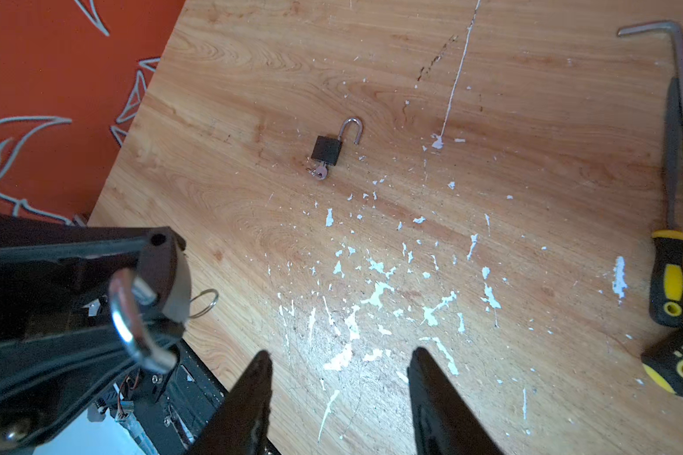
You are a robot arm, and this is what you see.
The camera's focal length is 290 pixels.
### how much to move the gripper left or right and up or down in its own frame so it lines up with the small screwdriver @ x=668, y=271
225mm right / 46mm down

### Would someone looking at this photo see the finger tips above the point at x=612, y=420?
Yes

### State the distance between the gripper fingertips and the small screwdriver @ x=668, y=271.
About 248mm

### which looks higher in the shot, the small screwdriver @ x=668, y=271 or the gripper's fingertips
The small screwdriver @ x=668, y=271

